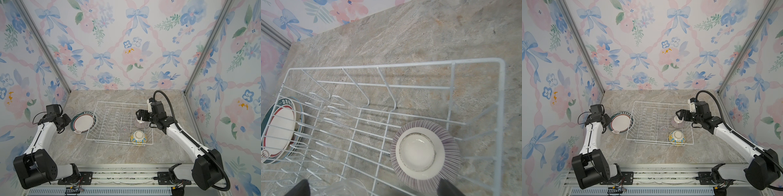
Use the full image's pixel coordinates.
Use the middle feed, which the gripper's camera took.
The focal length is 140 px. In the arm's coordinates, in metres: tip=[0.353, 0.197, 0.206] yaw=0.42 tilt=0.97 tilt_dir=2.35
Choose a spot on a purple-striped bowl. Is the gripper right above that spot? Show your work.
Purple-striped bowl: at (425, 156)
Where the gripper would land: (412, 179)
Gap right in the image ~ 0.025 m
Gap up in the image ~ 0.027 m
Image right, in the arm's axes = (cos(yaw), sin(yaw)) = (cos(0.42), sin(0.42)) = (0.913, 0.408)
Image up, in the arm's axes = (-sin(yaw), cos(yaw)) = (-0.408, 0.913)
Move = gap right * image right + gap up * image up = 0.025 * (0.913, 0.408) + 0.027 * (-0.408, 0.913) = (0.012, 0.035) m
Goal = tip + move = (0.353, 0.197) + (0.012, 0.035) = (0.365, 0.232) m
Distance to move = sqrt(0.012**2 + 0.035**2) = 0.037 m
Lined up (within 0.02 m)? 0.037 >= 0.02, so no
